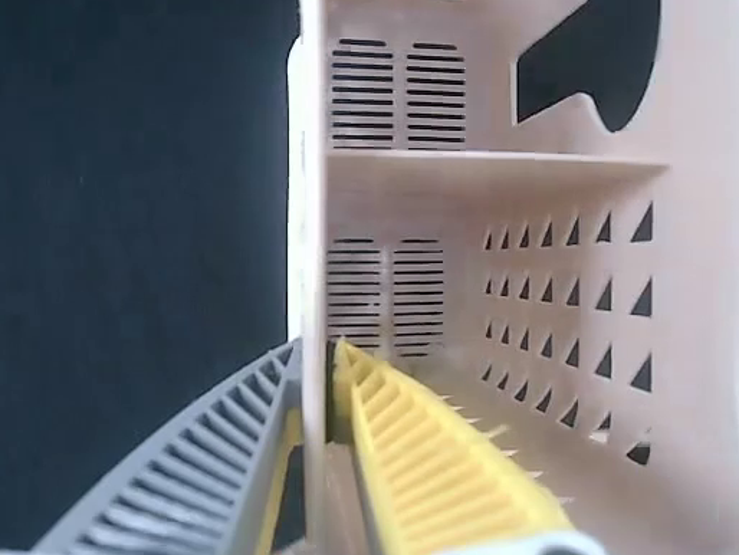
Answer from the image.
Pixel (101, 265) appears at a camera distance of 31.7 cm.
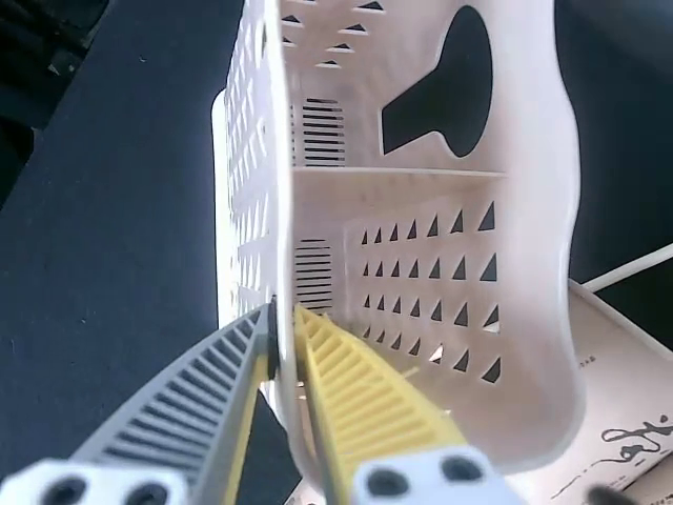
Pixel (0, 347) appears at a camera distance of 38.5 cm.
